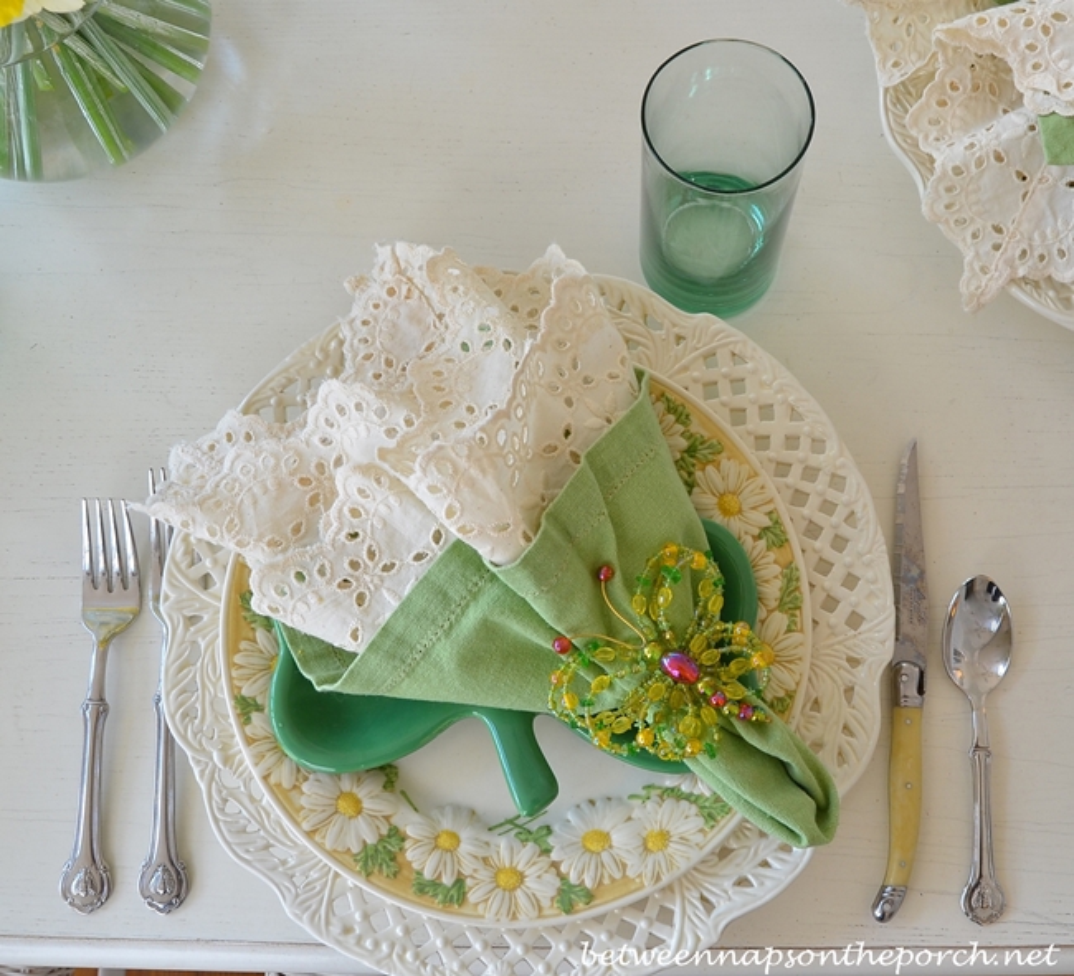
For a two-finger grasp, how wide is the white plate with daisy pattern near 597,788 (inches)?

about 10.0 inches

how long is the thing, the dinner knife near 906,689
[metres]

about 0.230 metres

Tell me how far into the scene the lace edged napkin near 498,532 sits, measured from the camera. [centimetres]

about 64.6 centimetres

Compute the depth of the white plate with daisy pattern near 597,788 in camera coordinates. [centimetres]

about 74.4 centimetres

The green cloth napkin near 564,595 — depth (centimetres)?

about 65.8 centimetres

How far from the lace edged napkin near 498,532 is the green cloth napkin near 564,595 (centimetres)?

about 4.0 centimetres

